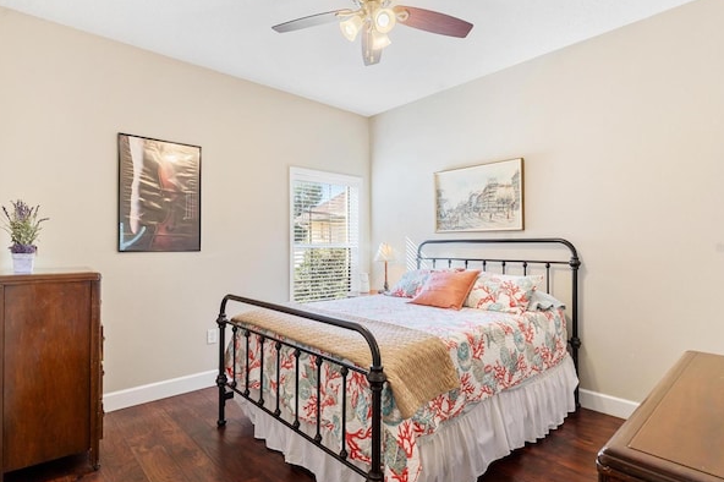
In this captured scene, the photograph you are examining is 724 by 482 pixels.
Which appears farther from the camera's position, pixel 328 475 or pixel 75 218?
pixel 75 218

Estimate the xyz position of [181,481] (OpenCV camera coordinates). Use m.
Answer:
(-0.93, 1.24, 2.05)

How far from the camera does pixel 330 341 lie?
1.96m

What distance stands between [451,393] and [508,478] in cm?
61

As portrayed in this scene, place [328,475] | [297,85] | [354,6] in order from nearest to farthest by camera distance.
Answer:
[328,475] → [354,6] → [297,85]

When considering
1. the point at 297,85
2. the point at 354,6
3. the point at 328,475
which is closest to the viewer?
the point at 328,475

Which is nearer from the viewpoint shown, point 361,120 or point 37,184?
point 37,184

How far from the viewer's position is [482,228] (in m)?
3.57

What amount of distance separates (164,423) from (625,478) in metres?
2.85

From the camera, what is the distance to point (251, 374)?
8.28 ft

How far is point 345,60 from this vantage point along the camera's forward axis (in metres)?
3.27

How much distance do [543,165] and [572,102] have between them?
1.66ft

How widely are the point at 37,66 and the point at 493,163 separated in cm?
345

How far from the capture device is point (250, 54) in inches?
125

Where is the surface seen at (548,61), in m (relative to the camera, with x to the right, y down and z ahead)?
(1.49, -1.43, 3.17)

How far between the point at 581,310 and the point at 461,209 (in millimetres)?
1323

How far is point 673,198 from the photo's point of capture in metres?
2.56

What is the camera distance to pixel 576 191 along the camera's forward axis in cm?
301

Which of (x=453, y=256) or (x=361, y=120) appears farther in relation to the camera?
(x=361, y=120)

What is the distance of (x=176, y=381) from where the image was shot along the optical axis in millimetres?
3253

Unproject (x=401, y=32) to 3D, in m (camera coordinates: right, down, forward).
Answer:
(0.28, -1.48, 2.84)

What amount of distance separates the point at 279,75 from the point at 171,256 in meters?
1.82

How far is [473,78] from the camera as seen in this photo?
11.9ft
